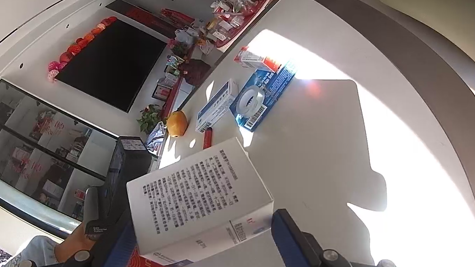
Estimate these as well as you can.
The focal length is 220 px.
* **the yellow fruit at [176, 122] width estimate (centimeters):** 6.4
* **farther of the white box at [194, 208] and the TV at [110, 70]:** TV
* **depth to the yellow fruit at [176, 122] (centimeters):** 60.7
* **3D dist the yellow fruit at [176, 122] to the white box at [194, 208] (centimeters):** 52.5
